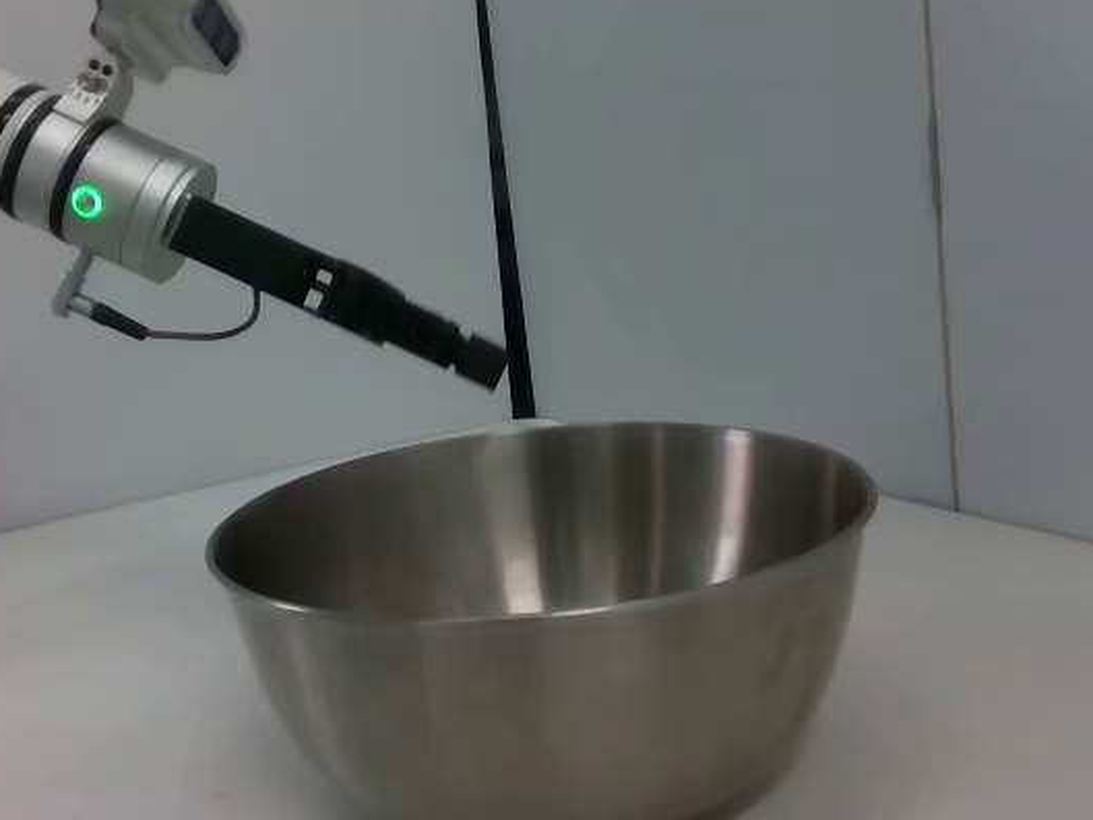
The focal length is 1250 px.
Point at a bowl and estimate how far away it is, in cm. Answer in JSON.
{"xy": [664, 670], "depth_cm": 31.9}
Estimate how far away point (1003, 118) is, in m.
0.58
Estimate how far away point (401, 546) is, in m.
0.50
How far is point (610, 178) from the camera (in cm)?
85.4
